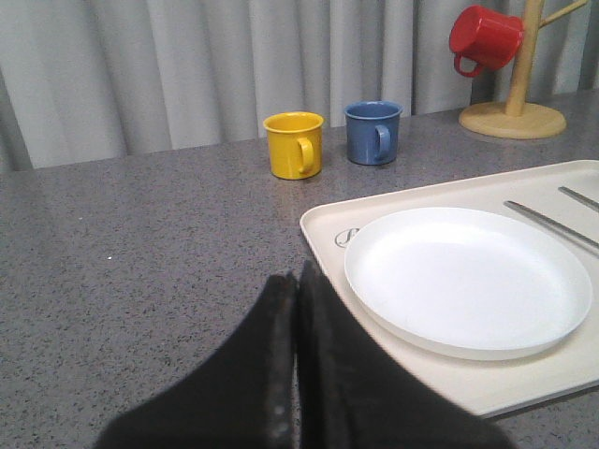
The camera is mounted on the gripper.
Prompt: How far away from the viewer does the spot at pixel (197,230) sit (inches)?
Response: 19.1

Prompt: In this image, which is closer: the spot at pixel (357,53) or the spot at pixel (26,221)?
Response: spot at pixel (26,221)

Prompt: Tell me how far into the scene the spot at pixel (215,121) sits, measured from the camera. (Unit: inches)
Response: 28.0

Prompt: Checking: how far is the spot at pixel (504,292) from my camera right now (inches)?
Response: 14.4

Prompt: what depth is the spot at pixel (369,291) at
(Unit: inches)
Response: 14.9

